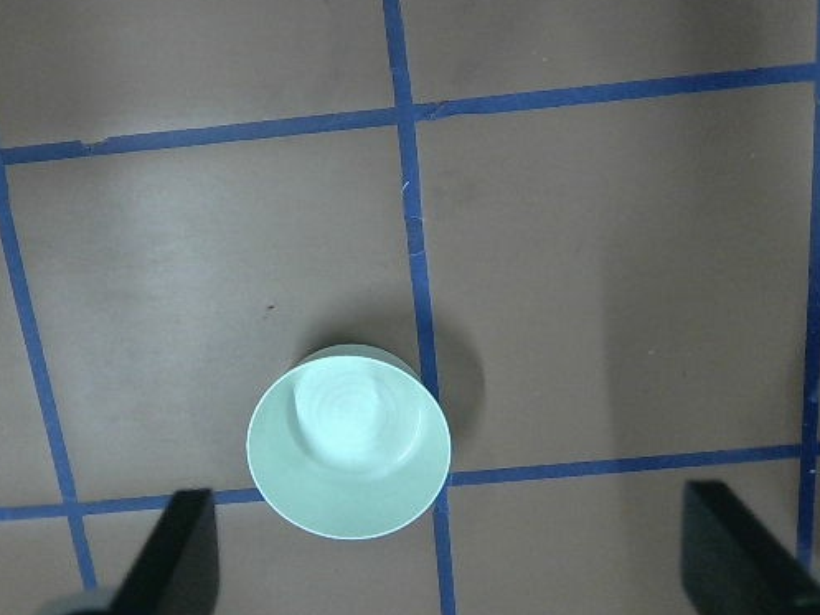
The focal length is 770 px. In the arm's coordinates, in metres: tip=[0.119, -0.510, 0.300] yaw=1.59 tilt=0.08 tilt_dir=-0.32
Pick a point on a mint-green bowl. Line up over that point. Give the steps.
Mint-green bowl: pixel (348, 445)
Where the gripper would land: (422, 230)
Gap right in the picture ≈ -0.049 m
Gap up in the picture ≈ -0.142 m
Picture right, in the arm's axes = (cos(yaw), sin(yaw)) = (cos(1.59), sin(1.59)) = (-0.019, 1.000)
Picture up, in the arm's axes = (-sin(yaw), cos(yaw)) = (-1.000, -0.019)
Move = gap right × picture right + gap up × picture up = -0.049 × (-0.019, 1.000) + (-0.142) × (-1.000, -0.019) = (0.143, -0.046) m
New position = tip + move = (0.119, -0.510) + (0.143, -0.046) = (0.262, -0.556) m
Distance to move = √(0.143² + (-0.046)²) = 0.150 m
Already lined up (within 0.02 m)? 0.150 ≥ 0.02, so no
